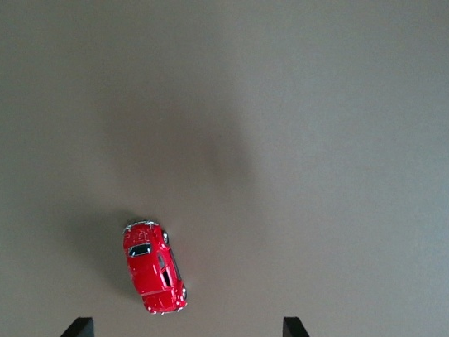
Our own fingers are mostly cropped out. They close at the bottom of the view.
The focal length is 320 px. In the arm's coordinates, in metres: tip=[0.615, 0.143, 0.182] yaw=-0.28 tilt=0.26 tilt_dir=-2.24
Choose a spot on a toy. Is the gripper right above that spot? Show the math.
Toy: pixel (153, 267)
Spot straight below the gripper: (216, 204)
Error right in the picture ≈ -0.061 m
Error up in the picture ≈ -0.054 m
Picture right, in the arm's axes = (cos(yaw), sin(yaw)) = (cos(-0.28), sin(-0.28)) = (0.961, -0.276)
Picture up, in the arm's axes = (-sin(yaw), cos(yaw)) = (0.276, 0.961)
Move = error right · picture right + error up · picture up = -0.061 · (0.961, -0.276) + (-0.054) · (0.276, 0.961) = (-0.074, -0.035) m
New position = tip + move = (0.615, 0.143) + (-0.074, -0.035) = (0.541, 0.108) m
Length of the move = √((-0.074)² + (-0.035)²) = 0.082 m
Lined up (within 0.02 m)? 0.082 ≥ 0.02, so no
